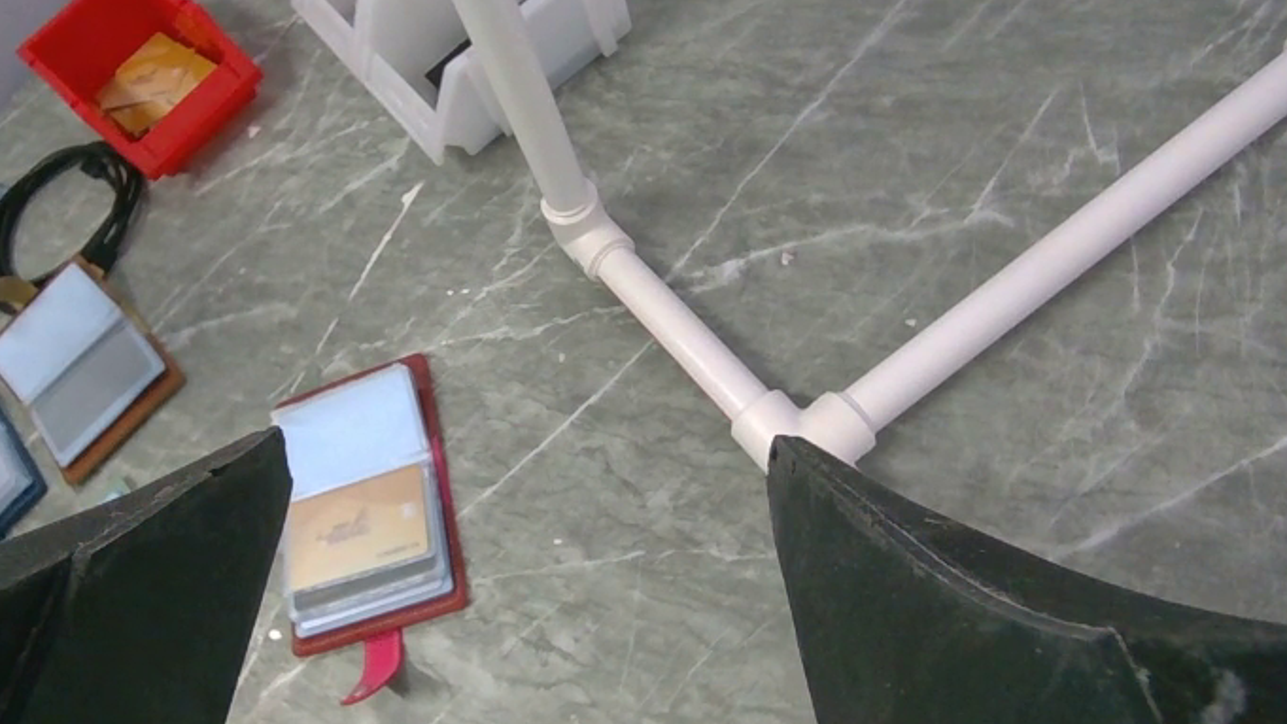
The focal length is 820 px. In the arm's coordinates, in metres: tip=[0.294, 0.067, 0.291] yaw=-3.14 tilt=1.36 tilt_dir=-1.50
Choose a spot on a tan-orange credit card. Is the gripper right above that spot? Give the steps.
Tan-orange credit card: pixel (360, 526)
Going straight down, the gripper lands at: (725, 652)
Offset right in the image ≈ -0.195 m
Offset up in the image ≈ 0.071 m
Image right, in the arm's axes = (cos(yaw), sin(yaw)) = (cos(-3.14), sin(-3.14)) = (-1.000, -0.002)
Image up, in the arm's axes = (-sin(yaw), cos(yaw)) = (0.002, -1.000)
Move = offset right × image right + offset up × image up = -0.195 × (-1.000, -0.002) + 0.071 × (0.002, -1.000) = (0.195, -0.071) m
Target = tip + move = (0.294, 0.067) + (0.195, -0.071) = (0.489, -0.004) m
Length of the move = √(0.195² + (-0.071)²) = 0.208 m
Lined up (within 0.02 m)? 0.208 ≥ 0.02, so no
